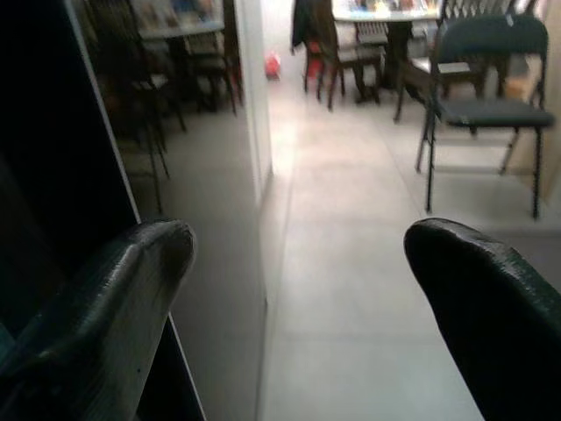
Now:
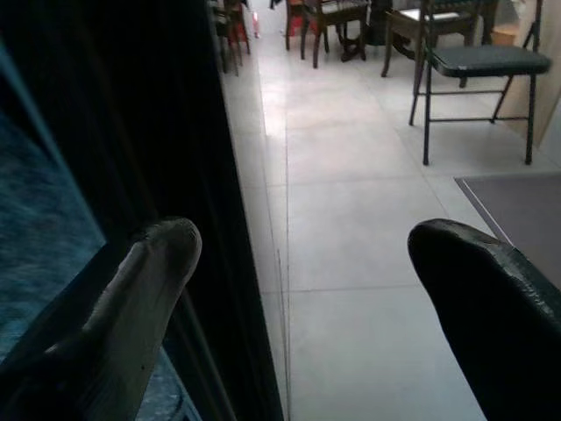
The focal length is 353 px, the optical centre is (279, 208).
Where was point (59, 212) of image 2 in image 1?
out of view
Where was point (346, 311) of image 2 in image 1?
[329, 360]
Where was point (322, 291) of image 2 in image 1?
[307, 336]
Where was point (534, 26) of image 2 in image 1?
[539, 84]
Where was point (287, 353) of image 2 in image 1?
[263, 400]
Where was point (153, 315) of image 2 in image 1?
on the gripper
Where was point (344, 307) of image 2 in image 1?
[328, 355]
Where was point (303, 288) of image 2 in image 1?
[289, 331]
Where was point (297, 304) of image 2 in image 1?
[280, 348]
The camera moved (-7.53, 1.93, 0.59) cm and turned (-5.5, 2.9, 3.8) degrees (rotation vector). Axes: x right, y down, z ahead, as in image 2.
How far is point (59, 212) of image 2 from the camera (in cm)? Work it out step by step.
In image 1: out of view, so can't triangulate
Depth by eye ≈ 18.4 cm
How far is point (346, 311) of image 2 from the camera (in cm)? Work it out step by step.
In image 1: (329, 360)
Lens distortion: small
Without the rotation = (329, 360) rotated by (5.5, -2.9, -3.8) degrees = (318, 318)
Shift in x = 318 - 346 = -28 px
Pixels from centre = 318 - 279 = 39 px
Depth = (focal length × move right - pixels from centre × move ahead) / shift = (353 × (-7.53) - 39 × 0.59) / (-28) = (-2658.09 - 23.01) / (-28) = -2681.1 / (-28) = 95.8 cm
